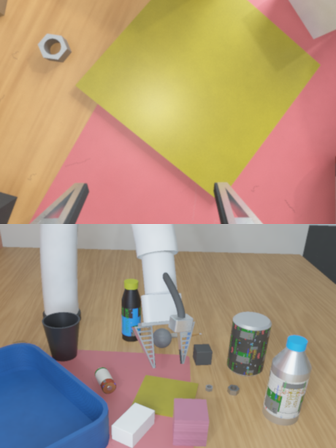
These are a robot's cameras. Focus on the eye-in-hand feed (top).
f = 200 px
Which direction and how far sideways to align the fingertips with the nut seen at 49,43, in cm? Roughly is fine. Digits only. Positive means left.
+6
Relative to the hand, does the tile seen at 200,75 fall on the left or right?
right
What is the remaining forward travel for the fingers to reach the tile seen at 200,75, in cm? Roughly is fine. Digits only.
5
